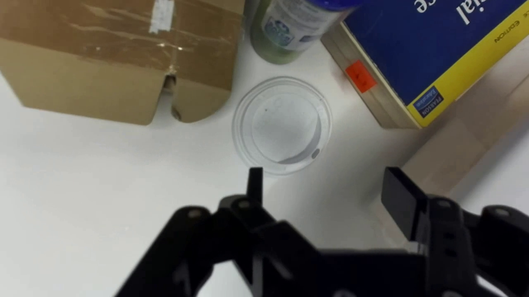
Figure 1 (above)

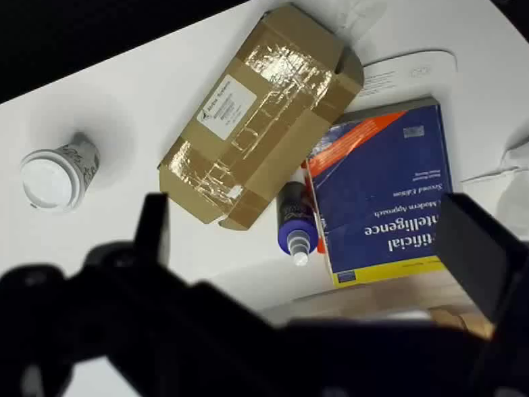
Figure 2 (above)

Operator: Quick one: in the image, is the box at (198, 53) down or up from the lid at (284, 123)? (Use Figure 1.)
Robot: up
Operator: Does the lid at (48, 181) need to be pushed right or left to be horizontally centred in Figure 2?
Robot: right
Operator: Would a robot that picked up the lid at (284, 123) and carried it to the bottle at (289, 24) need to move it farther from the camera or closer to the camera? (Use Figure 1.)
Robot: closer
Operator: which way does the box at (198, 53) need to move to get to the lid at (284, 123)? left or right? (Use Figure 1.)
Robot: right
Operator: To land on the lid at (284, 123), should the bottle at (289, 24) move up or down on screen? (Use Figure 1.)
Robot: down
